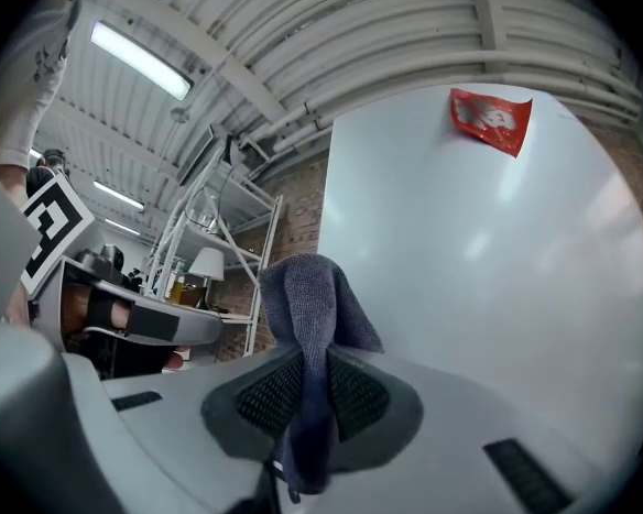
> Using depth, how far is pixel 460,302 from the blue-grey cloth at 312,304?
They're about 12.5 centimeters apart.
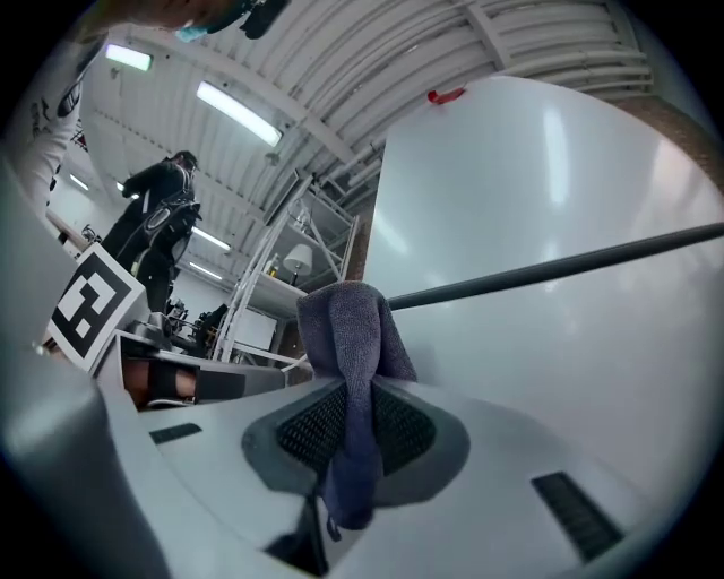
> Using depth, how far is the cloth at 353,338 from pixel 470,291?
They're about 9.9 centimeters apart.
